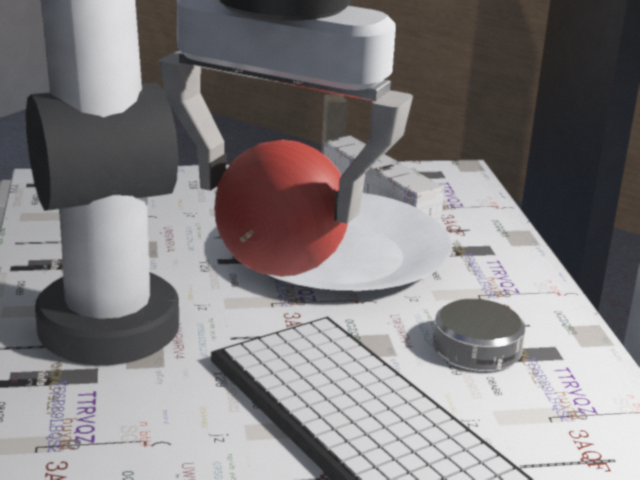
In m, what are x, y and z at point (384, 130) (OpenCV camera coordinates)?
(0.031, -0.053, 0.539)

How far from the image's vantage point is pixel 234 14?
54.1 centimetres

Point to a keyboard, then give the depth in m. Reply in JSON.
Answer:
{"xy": [356, 409], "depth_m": 0.931}

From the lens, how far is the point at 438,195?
4.276ft

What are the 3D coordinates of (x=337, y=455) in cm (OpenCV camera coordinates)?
(1.4, 17.0, 87.4)

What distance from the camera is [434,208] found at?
1.308 m

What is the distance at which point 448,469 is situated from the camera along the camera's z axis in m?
0.864

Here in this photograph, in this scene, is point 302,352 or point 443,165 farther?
point 443,165

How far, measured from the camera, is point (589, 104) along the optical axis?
245.2 cm

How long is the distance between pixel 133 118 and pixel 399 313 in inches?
13.52

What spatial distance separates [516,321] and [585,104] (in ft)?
5.049

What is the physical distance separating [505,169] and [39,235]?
2.636 metres

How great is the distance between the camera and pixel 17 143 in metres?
3.947

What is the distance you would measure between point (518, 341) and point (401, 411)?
15.3 centimetres

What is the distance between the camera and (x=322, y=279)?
1.161 meters

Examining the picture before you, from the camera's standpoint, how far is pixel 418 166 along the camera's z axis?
1.463 metres

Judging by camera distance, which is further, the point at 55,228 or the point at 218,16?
the point at 55,228

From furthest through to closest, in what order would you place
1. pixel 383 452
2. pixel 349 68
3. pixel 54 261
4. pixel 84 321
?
pixel 54 261
pixel 84 321
pixel 383 452
pixel 349 68
